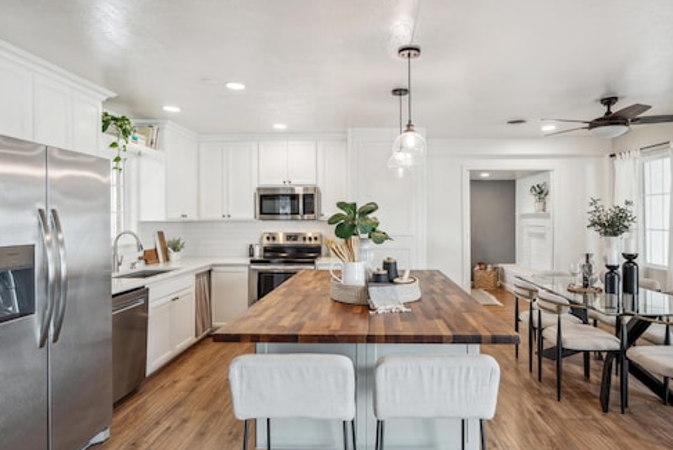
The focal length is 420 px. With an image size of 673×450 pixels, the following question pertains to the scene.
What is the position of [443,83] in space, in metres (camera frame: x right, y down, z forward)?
(0.86, -1.13, 3.28)

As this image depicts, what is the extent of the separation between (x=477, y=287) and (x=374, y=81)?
235 inches

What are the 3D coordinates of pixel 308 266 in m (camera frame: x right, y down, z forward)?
(-0.32, 0.49, 4.93)

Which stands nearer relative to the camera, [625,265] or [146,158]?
[625,265]

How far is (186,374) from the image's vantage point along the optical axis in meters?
3.85

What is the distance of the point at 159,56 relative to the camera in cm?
284

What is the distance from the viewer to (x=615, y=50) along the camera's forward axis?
254 centimetres

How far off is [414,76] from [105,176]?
2215 mm

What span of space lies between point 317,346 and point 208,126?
3485 millimetres

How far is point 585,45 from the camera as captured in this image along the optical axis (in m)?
2.47

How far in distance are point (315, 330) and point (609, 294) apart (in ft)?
8.46

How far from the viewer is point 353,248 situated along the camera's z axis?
101 inches

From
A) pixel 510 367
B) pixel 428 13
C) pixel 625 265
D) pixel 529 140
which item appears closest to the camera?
pixel 428 13

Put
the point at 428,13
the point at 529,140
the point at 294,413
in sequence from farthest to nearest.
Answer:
1. the point at 529,140
2. the point at 428,13
3. the point at 294,413

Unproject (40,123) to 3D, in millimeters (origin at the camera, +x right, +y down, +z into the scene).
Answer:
(-1939, -667, 2914)

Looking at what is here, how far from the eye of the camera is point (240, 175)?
5.36 m

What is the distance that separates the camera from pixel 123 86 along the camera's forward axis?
3500mm

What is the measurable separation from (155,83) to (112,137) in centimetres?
99

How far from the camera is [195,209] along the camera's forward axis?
5307 mm

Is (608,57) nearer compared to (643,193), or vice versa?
(608,57)

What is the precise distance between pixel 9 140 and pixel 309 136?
3506 millimetres

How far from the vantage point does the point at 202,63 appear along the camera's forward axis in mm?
2957
